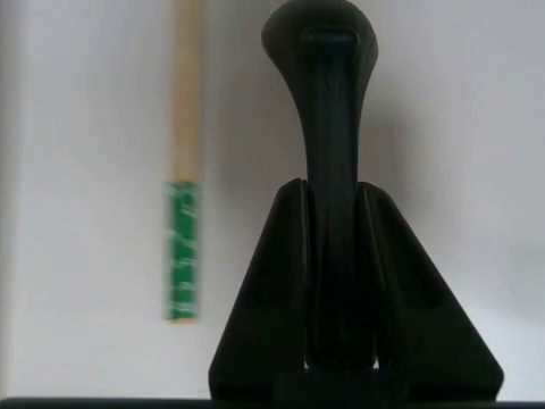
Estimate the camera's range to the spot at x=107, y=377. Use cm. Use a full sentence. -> The range from the camera to the spot at x=107, y=377 is 22.6 cm.
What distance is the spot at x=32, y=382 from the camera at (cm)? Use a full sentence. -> Relative to the camera, the spot at x=32, y=382 sits at a depth of 23.6 cm.
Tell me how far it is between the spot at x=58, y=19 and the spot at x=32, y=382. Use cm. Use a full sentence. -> The actual distance between the spot at x=58, y=19 and the spot at x=32, y=382 is close to 21.2 cm.
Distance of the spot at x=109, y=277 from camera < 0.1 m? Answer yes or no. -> No
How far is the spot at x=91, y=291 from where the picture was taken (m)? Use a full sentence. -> In camera coordinates, the spot at x=91, y=291 has a depth of 0.221 m.
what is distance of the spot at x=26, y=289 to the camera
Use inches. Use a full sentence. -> In this image, the depth of the spot at x=26, y=289 is roughly 9.0 in.
